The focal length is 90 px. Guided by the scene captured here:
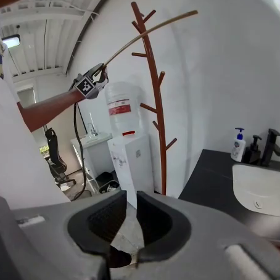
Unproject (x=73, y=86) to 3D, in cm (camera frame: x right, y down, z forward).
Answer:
(-25.7, -21.8, 29.1)

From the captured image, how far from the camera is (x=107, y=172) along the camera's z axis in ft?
4.316

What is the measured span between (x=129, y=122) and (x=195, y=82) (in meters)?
0.547

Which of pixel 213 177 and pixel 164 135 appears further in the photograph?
pixel 164 135

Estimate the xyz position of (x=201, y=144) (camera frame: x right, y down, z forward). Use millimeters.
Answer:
(419, 23, 574)

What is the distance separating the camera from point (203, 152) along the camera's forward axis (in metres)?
0.539

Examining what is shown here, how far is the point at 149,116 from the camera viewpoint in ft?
2.607

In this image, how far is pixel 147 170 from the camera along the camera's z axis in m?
0.899

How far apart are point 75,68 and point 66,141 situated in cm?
176.0

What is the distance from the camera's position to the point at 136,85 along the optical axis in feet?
2.509

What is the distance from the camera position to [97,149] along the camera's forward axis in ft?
4.065

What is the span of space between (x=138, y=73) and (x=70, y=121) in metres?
2.114

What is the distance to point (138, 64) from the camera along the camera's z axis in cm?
67.6

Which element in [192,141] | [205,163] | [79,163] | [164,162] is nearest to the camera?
[205,163]

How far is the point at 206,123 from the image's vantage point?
0.519m

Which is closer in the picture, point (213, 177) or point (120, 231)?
point (213, 177)

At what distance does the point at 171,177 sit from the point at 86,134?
86.76 inches

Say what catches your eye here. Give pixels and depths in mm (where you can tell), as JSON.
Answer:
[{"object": "coat rack", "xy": [156, 97], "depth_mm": 422}, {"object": "hanger", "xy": [144, 35]}]
